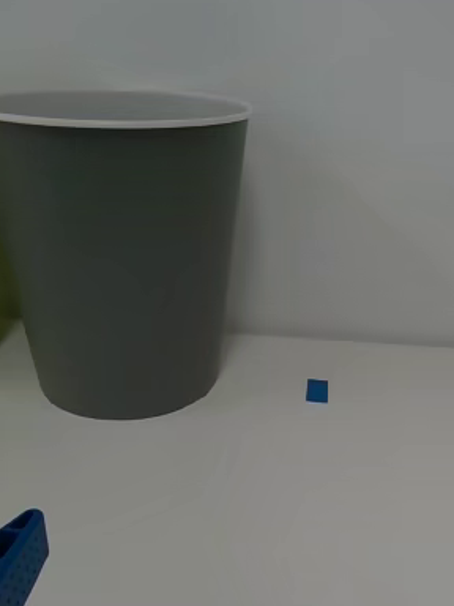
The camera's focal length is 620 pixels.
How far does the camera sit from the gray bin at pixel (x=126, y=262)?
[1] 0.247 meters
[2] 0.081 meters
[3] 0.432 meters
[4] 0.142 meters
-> 3
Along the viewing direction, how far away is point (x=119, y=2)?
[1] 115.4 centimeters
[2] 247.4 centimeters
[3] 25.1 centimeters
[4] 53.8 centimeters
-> 4
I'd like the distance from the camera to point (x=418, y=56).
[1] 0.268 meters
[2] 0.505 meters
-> 2
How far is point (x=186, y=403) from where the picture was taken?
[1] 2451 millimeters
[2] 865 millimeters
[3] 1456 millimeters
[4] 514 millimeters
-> 4
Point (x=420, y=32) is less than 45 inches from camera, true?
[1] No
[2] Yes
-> 2
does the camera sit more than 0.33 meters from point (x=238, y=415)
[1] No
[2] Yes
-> 2
